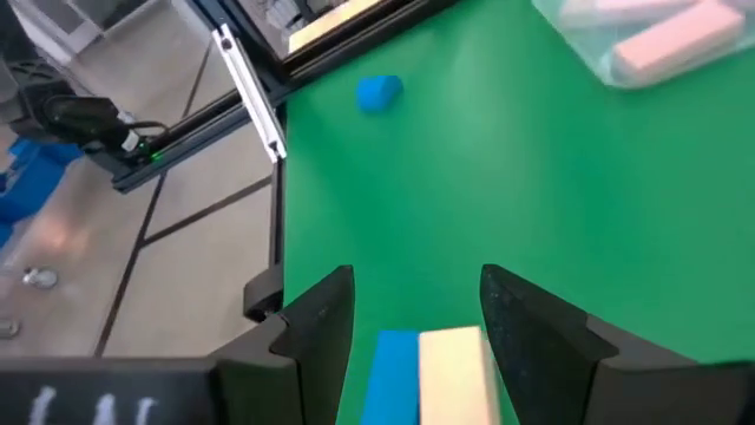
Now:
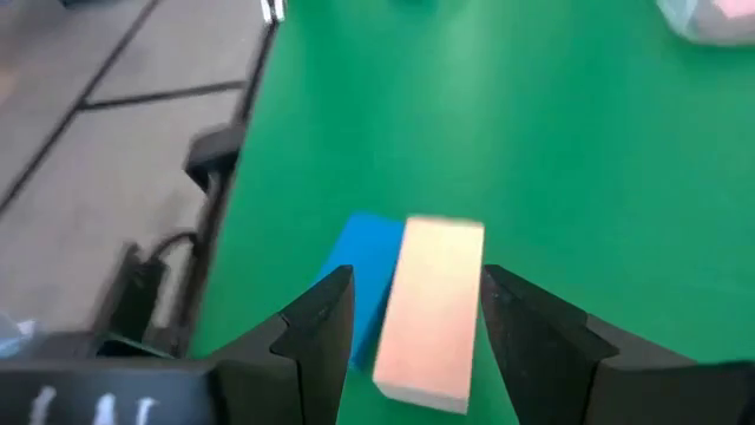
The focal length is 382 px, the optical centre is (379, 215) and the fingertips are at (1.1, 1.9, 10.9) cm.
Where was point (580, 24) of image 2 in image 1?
[529, 96]
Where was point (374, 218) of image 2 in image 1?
[401, 332]
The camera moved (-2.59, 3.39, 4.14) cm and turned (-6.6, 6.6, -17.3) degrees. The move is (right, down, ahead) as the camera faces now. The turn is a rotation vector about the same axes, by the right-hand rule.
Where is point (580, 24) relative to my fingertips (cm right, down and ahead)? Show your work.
Same point in image 1: (529, 96)
Lens distortion: small
Without the rotation = (529, 96) rotated by (6.6, -6.6, 17.3) degrees = (520, 97)
Parallax in y = 97 - 24 = 73 px
Pixels from centre = 97 - 215 = -118 px
Depth = (focal length × move down - pixels from centre × move ahead) / parallax = (382 × 3.39 - (-118) × 4.14) / 73 = (1294.98 - (-488.52)) / 73 = 1783.5 / 73 = 24.4 cm
Right of the camera ≈ 13.1 cm
Down from the camera ≈ -12.4 cm
Offset = (right, down, depth) - fingertips = (13.1, -12.4, 24.4) - (1.1, 1.9, 10.9) = (12.0, -14.3, 13.5) cm
Between the fingers? no
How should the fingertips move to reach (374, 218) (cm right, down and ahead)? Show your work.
Same point in image 1: (401, 332)
Lens distortion: small
Without the rotation = (401, 332) rotated by (6.6, -6.6, 17.3) degrees = (329, 281)
Parallax in y = 281 - 218 = 63 px
Pixels from centre = 281 - 215 = 66 px
Depth = (focal length × move down - pixels from centre × move ahead) / parallax = (382 × 3.39 - 66 × 4.14) / 63 = (1294.98 - 273.24) / 63 = 1021.74 / 63 = 16.2 cm
Right of the camera = (x - centre x) × depth / focal length = (374 - 379) × 16.2 / 382 = -0.2 cm
Down from the camera = (y - centre y) × depth / focal length = (218 - 215) × 16.2 / 382 = 0.1 cm
Offset = (right, down, depth) - fingertips = (-0.2, 0.1, 16.2) - (1.1, 1.9, 10.9) = (-1.3, -1.8, 5.3) cm
Between the fingers? no
